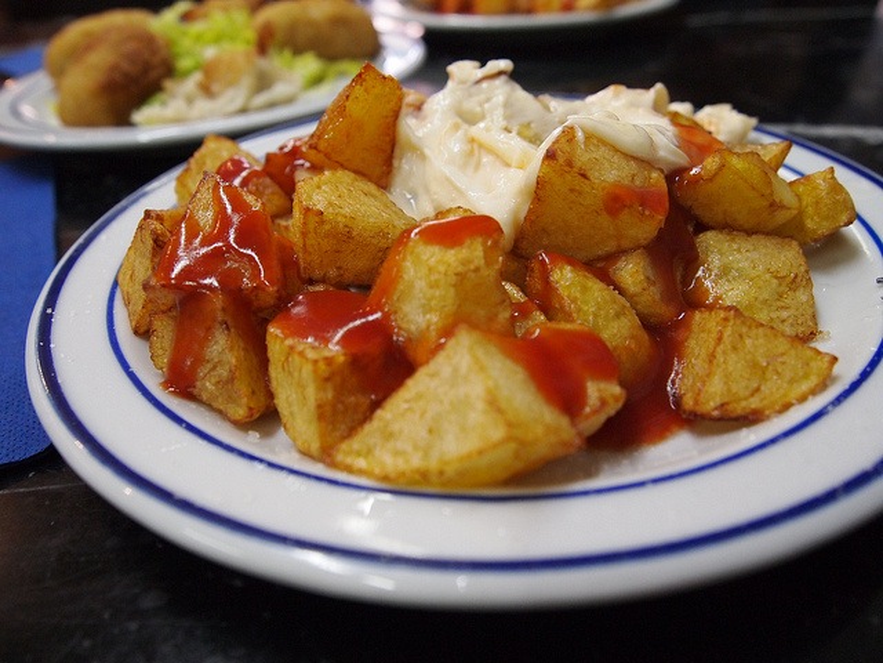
Query: Looking at this picture, how long is the creamy mayonnaise dollop? Give it in inches.
Result: 3.3
Query: Quick one: depth of the golden brown potato wedge at column 462, row 420? Give it in inches.
Result: 6.2
Query: How long is the golden brown potato wedge at column 462, row 420 in reality? Give it in inches.
Result: 2.0
